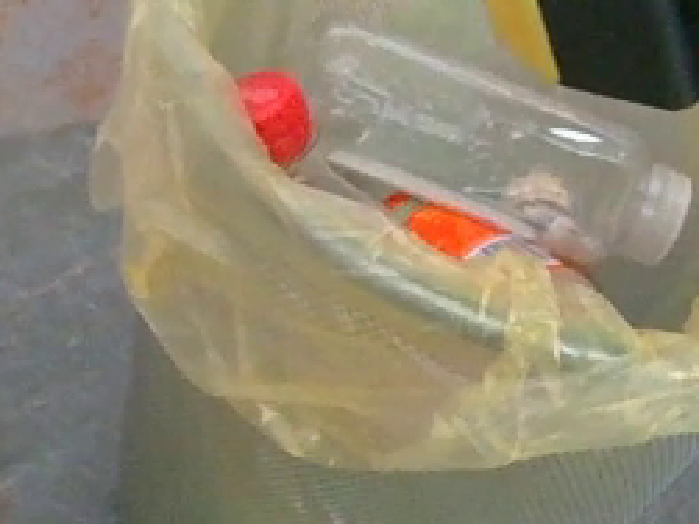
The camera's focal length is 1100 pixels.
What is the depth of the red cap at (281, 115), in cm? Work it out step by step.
Actual size ≈ 2.5 cm
Opposite edges: (261, 74), (299, 151)
Size in pixels = √((299 − 261)² + (151 − 74)²) = 86 px
Depth = focal length × actual size / size in pixels = 1100 × 2.5 / 86 = 32.0 cm
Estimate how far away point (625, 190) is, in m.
0.417
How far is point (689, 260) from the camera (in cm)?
47.6
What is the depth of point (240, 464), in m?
0.386
